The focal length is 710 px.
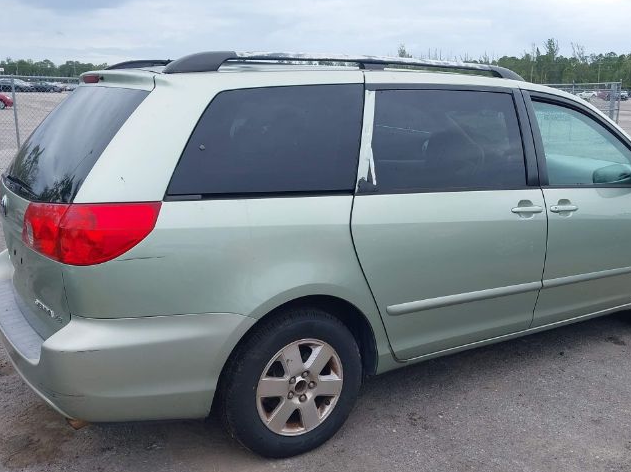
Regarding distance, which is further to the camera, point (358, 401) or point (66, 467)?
point (358, 401)

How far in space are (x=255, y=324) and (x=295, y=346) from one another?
9.2 inches

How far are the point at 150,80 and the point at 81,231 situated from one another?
778mm

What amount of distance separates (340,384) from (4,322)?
1.62 m

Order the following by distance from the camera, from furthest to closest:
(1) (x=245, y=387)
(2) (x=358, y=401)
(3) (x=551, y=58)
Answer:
1. (3) (x=551, y=58)
2. (2) (x=358, y=401)
3. (1) (x=245, y=387)

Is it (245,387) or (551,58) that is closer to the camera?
(245,387)

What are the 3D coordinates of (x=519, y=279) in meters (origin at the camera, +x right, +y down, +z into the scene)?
(1.15, 0.25, 3.91)

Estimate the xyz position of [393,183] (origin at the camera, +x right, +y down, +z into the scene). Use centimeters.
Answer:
(39, -26, 347)

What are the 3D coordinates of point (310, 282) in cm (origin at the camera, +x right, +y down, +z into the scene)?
(-2, 20, 311)

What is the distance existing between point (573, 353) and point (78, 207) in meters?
3.27

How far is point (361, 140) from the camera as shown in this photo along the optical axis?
3.42m

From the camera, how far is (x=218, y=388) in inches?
123

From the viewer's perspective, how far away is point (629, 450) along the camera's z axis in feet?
11.0

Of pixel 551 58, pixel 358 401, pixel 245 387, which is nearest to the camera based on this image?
pixel 245 387

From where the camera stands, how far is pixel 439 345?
12.3 ft

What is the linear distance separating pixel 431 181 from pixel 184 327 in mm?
1485

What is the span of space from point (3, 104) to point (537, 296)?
20528 millimetres

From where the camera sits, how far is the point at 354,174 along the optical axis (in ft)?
11.0

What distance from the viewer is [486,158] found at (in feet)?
12.6

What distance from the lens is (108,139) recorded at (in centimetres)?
298

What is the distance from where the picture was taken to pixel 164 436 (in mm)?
3512

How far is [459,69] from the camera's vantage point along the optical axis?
409 cm

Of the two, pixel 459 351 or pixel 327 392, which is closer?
pixel 327 392
